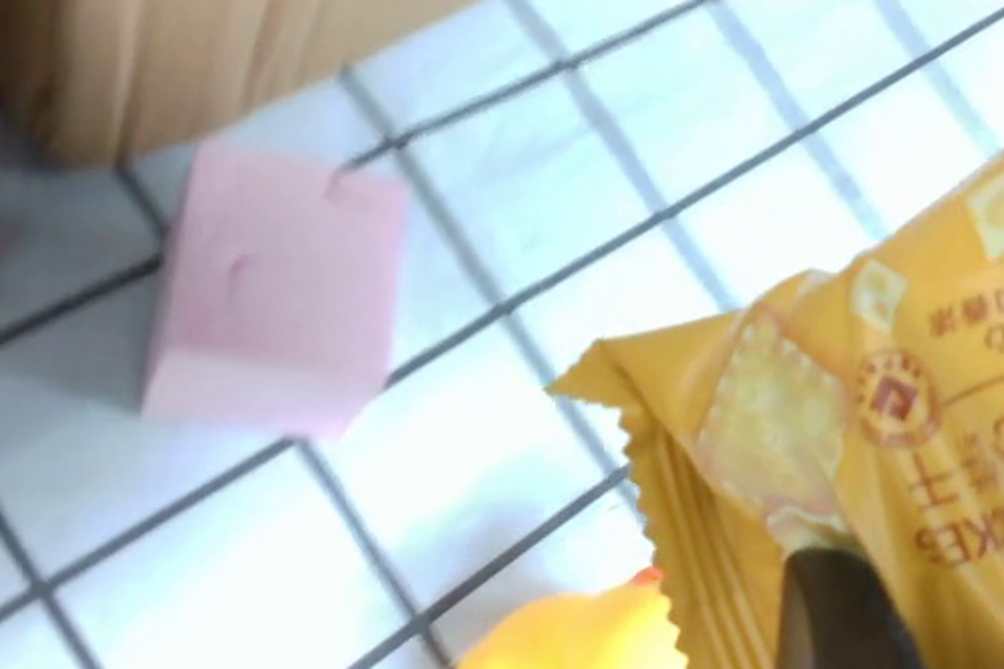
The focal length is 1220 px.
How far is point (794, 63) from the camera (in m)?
0.30
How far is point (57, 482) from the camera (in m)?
0.21
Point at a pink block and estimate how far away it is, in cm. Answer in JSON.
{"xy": [279, 292], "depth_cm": 19.5}
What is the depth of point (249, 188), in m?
0.20
